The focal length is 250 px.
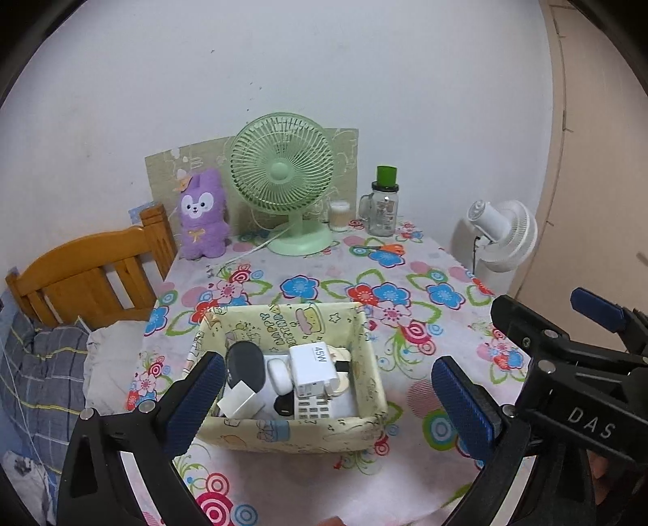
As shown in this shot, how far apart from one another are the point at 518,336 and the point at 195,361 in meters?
0.278

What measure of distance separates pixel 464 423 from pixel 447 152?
2.880 feet

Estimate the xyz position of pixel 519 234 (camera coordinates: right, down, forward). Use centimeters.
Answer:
(66.0, -16.4, 65.1)

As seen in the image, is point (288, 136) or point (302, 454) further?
point (288, 136)

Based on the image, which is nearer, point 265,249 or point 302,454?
point 302,454

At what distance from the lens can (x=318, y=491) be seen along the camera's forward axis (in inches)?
7.79

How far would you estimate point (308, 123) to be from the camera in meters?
0.388

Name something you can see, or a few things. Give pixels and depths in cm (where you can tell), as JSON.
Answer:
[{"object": "green-lidded glass jar", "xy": [383, 206]}, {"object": "dark oval case", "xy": [245, 366], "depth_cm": 29.3}, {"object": "remote", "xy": [314, 407], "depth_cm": 25.7}, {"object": "yellow cartoon-print fabric box", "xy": [292, 433], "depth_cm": 17.6}, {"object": "purple plush", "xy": [202, 214], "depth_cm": 53.1}, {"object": "flowered tablecloth", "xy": [405, 307], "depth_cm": 43.4}]

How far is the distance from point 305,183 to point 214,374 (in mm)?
420

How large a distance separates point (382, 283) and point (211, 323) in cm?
33.3

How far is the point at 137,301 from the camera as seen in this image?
66.0 centimetres

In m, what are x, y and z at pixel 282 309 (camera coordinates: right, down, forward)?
(-0.053, 0.032, 0.296)

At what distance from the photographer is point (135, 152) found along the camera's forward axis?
0.452 metres

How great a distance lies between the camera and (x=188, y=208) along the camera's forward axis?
0.527 metres

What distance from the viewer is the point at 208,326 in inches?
10.91

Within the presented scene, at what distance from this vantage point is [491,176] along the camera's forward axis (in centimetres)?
79.0

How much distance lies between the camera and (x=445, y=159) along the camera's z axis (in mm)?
711

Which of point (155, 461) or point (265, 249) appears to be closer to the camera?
point (155, 461)
